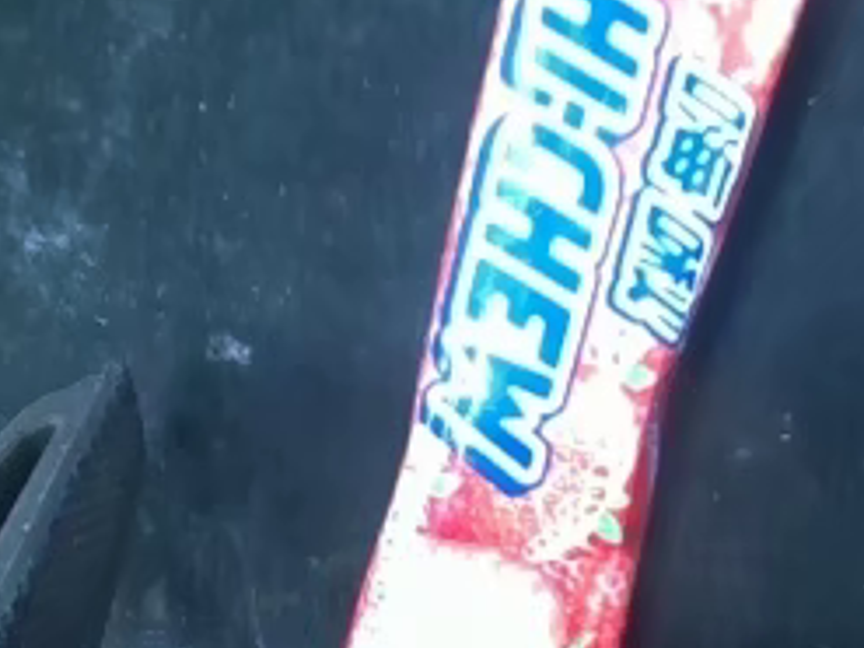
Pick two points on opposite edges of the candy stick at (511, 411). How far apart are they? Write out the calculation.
True size ≈ 2.6 cm
Edges: (416, 388), (657, 448)
Size in the image = sqrt((657 - 416)^2 + (448 - 388)^2) = 248 px
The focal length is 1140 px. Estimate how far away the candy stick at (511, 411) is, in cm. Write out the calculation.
Depth = focal length * true size / size in the image = 1140 * 2.6 / 248 = 12.0 cm
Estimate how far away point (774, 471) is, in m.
0.133
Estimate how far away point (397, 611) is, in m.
0.119
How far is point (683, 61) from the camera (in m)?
0.112
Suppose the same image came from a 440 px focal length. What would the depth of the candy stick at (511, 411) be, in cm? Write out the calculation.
Depth = focal length * true size / size in the image = 440 * 2.6 / 248 = 4.6 cm
